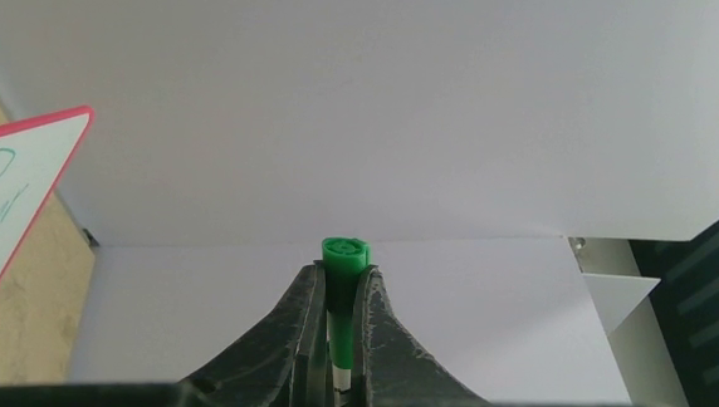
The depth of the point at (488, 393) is 0.901 m.
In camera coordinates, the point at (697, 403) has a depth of 2.261 m.
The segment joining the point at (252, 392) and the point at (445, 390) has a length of 0.026 m.
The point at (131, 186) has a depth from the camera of 0.869 m.
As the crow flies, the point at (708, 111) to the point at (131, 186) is 0.893 m.
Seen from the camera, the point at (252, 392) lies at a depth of 0.071 m.
